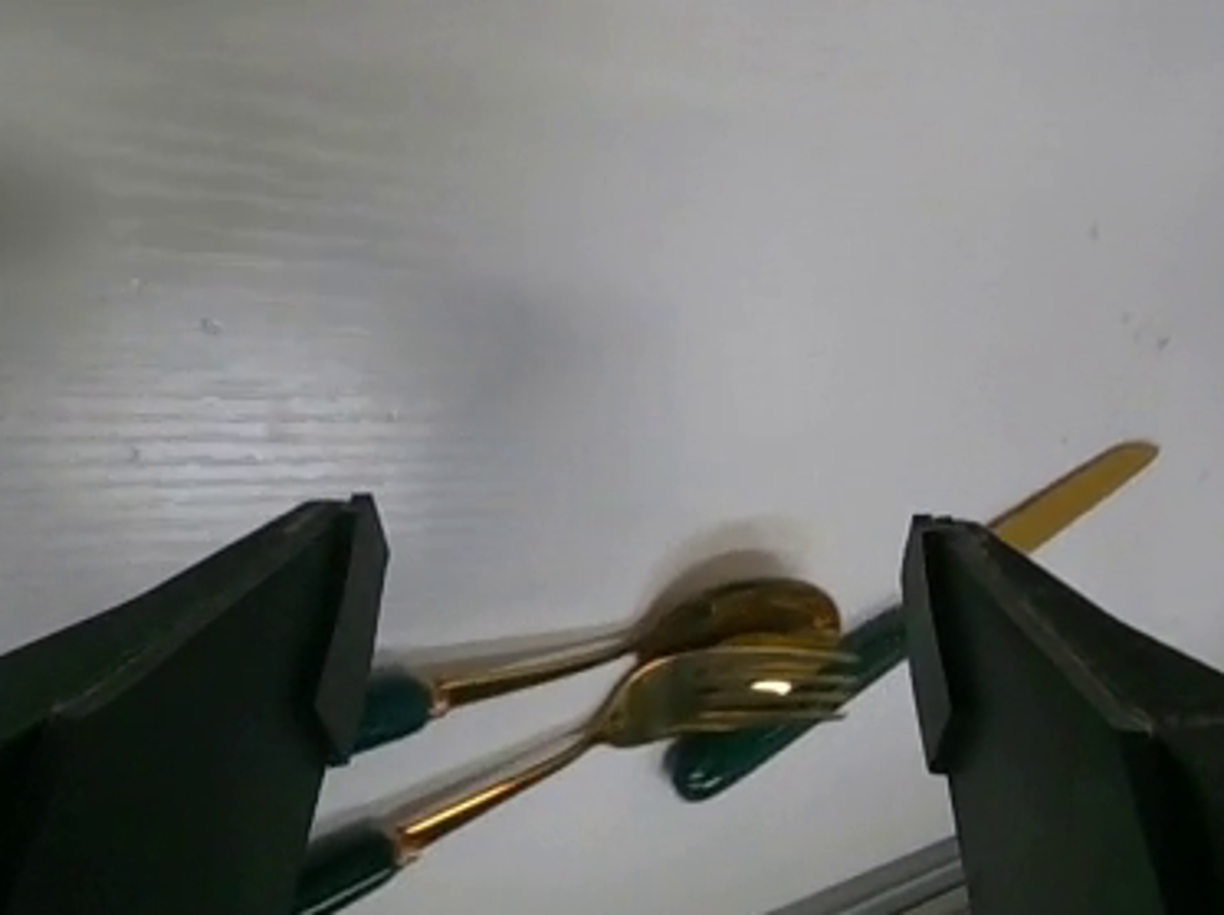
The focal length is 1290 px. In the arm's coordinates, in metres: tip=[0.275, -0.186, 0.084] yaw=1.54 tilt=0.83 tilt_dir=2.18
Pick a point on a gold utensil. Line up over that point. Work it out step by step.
Gold utensil: at (799, 611)
Where the gripper would land: (345, 360)
Error right in the image ≈ 0.096 m
Error up in the image ≈ -0.082 m
Image right, in the arm's axes = (cos(yaw), sin(yaw)) = (cos(1.54), sin(1.54)) = (0.031, 1.000)
Image up, in the arm's axes = (-sin(yaw), cos(yaw)) = (-1.000, 0.031)
Move = error right · image right + error up · image up = 0.096 · (0.031, 1.000) + (-0.082) · (-1.000, 0.031) = (0.085, 0.093) m
Goal = tip + move = (0.275, -0.186) + (0.085, 0.093) = (0.360, -0.093) m
Distance to move = √(0.085² + 0.093²) = 0.126 m
Lined up to begin with (within 0.02 m)? 0.126 ≥ 0.02, so no
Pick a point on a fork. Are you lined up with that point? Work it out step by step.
Fork: at (756, 680)
Where the gripper would land: (345, 360)
Error right in the image ≈ 0.083 m
Error up in the image ≈ -0.094 m
Image right, in the arm's axes = (cos(yaw), sin(yaw)) = (cos(1.54), sin(1.54)) = (0.031, 1.000)
Image up, in the arm's axes = (-sin(yaw), cos(yaw)) = (-1.000, 0.031)
Move = error right · image right + error up · image up = 0.083 · (0.031, 1.000) + (-0.094) · (-1.000, 0.031) = (0.097, 0.080) m
Goal = tip + move = (0.275, -0.186) + (0.097, 0.080) = (0.372, -0.106) m
Distance to move = √(0.097² + 0.080²) = 0.126 m
Lined up (within 0.02 m)? 0.126 ≥ 0.02, so no
